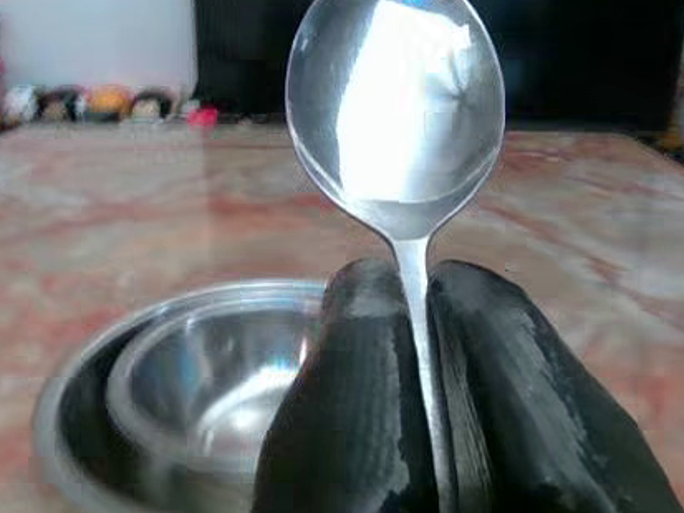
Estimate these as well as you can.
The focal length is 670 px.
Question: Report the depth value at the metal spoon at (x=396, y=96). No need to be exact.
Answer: 12 cm

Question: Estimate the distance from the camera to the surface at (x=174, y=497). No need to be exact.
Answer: 21 cm

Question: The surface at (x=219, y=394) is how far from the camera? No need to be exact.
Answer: 28 cm

